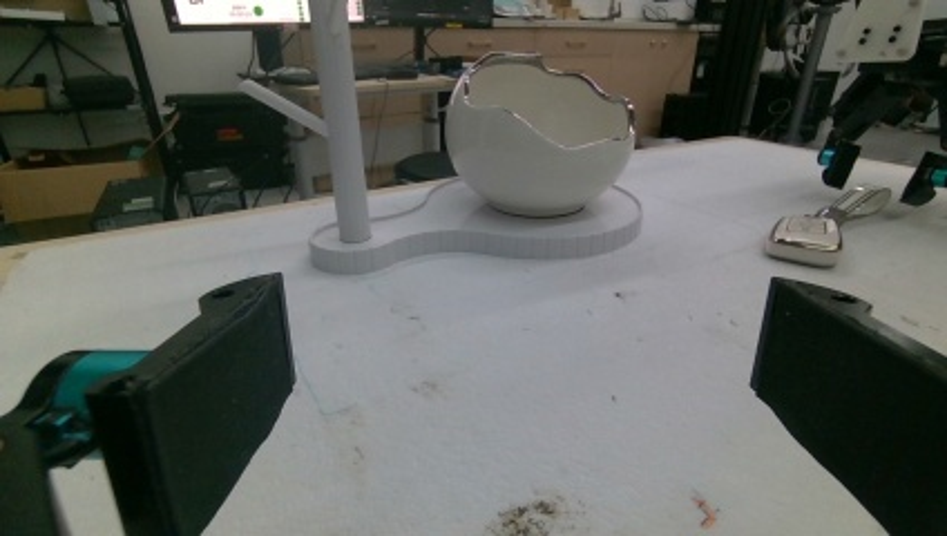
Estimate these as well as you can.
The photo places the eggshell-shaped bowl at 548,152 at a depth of 300 millimetres.
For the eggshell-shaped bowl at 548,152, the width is 122 millimetres.
